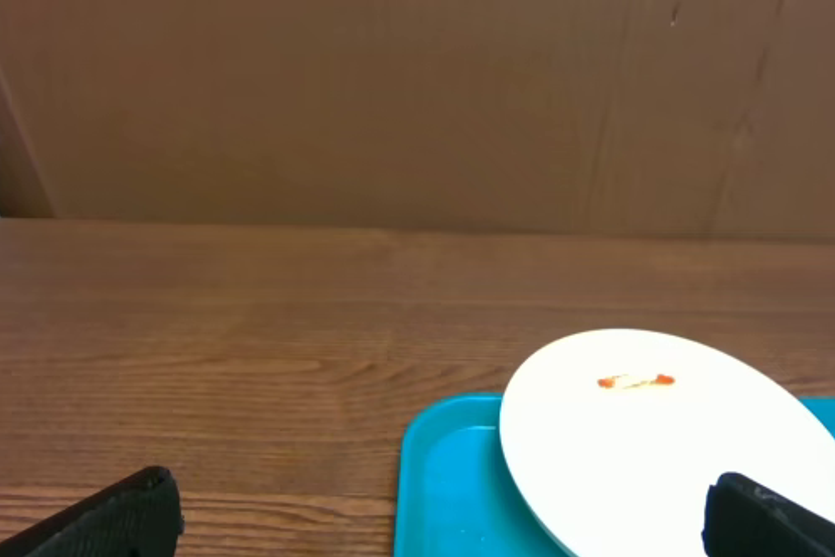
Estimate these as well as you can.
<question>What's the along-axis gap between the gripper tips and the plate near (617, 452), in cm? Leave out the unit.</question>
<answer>17.8</answer>
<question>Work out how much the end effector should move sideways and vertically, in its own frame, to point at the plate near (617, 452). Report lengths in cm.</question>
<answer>right 10.3, down 14.7</answer>
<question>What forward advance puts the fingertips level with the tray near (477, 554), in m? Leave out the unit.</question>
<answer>0.114</answer>
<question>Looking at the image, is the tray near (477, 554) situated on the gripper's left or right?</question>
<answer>right</answer>
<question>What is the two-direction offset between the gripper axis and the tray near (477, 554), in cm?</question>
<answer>right 1.7, down 15.6</answer>
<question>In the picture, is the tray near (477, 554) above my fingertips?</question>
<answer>no</answer>
